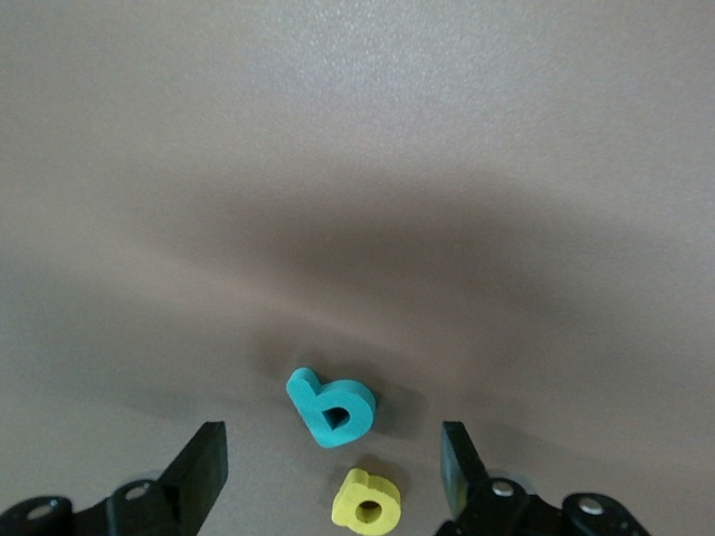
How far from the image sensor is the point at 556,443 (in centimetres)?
16.3

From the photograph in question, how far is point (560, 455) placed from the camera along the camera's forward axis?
16.4 cm

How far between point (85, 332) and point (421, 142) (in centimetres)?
14.4

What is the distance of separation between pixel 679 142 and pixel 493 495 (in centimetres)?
11.5

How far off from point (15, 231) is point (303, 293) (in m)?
0.11

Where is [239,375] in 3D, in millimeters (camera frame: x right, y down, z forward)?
(-46, 39, 165)

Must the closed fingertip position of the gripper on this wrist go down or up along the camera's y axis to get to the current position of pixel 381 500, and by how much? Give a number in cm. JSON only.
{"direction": "down", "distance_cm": 2.7}

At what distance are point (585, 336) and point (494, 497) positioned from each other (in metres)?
0.07

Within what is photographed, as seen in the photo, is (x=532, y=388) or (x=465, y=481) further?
(x=532, y=388)

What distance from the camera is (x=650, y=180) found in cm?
13.2

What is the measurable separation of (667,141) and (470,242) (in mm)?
64

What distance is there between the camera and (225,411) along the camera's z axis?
17.1cm

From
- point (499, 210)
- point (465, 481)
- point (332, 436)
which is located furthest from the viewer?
point (332, 436)

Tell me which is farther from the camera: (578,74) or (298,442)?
(298,442)

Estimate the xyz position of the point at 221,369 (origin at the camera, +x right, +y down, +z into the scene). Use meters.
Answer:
(-0.053, 0.037, 0.165)

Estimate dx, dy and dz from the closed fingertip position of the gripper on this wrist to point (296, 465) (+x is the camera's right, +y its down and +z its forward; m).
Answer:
(-0.016, 0.016, 0.012)

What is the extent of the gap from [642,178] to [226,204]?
5.23 inches

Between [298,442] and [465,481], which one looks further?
[298,442]

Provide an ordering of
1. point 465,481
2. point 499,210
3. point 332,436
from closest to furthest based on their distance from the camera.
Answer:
point 465,481
point 499,210
point 332,436

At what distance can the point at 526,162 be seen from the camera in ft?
0.44

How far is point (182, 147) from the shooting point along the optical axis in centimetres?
14.1

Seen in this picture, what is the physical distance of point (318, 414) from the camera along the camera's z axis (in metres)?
0.16

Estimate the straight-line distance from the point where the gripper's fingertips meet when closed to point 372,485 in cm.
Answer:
2.6

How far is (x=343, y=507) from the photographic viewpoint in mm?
172

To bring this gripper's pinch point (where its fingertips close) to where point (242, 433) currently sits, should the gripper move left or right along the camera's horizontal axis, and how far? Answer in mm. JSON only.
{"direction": "left", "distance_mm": 37}

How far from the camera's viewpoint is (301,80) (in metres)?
0.13

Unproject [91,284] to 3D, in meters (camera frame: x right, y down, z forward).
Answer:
(-0.100, 0.004, 0.159)
